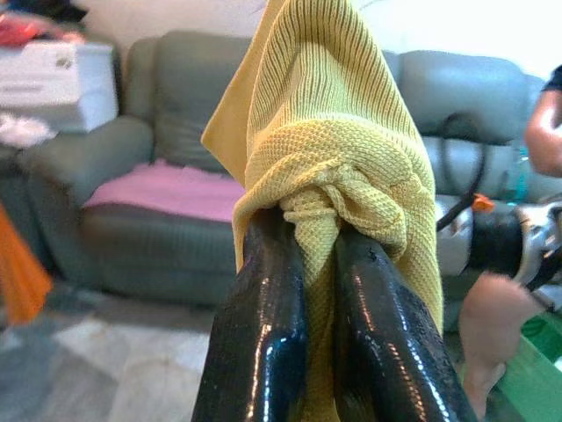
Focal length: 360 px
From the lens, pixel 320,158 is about 7.8 cm away.
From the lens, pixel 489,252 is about 29.5 cm away.
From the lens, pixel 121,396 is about 97.7 cm away.
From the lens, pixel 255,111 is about 12.0 cm away.
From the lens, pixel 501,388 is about 103.9 cm away.
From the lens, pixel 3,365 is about 100.4 cm away.
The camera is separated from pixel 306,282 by 7.2 cm.
